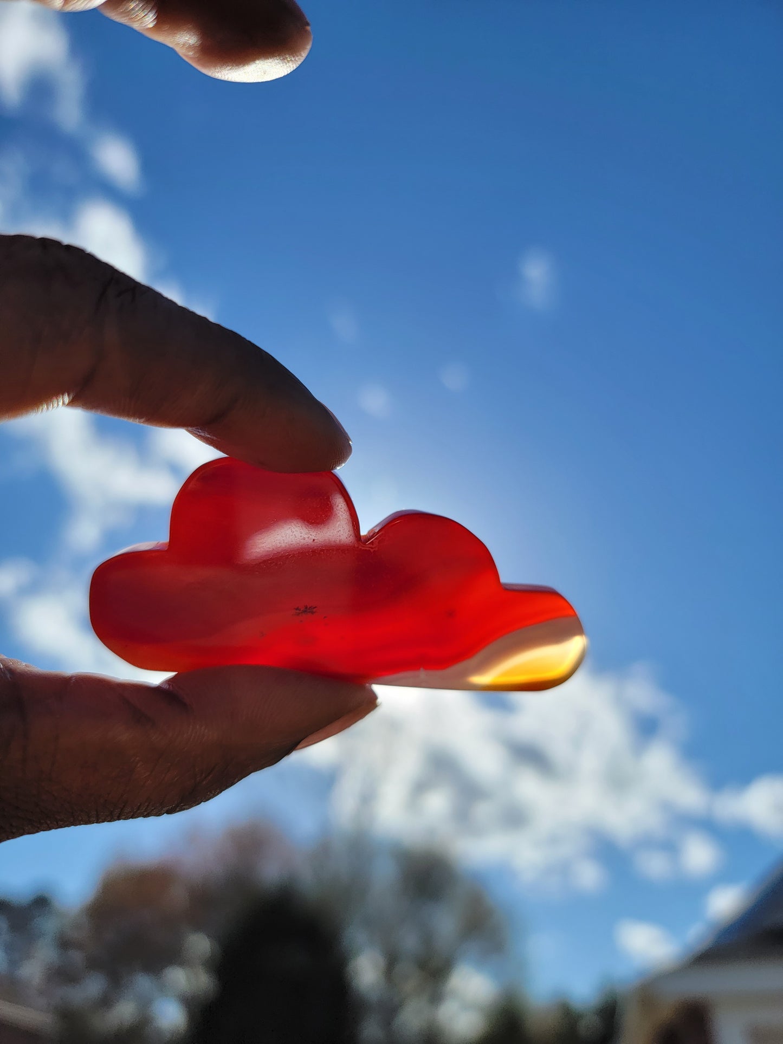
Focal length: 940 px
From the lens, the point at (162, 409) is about 88 millimetres away.
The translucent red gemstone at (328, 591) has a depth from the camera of 113 millimetres.
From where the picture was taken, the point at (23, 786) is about 91 millimetres away.
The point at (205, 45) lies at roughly 116 millimetres from the camera.
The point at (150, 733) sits 93 millimetres from the camera.
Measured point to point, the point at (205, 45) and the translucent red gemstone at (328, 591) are 69 millimetres apart.
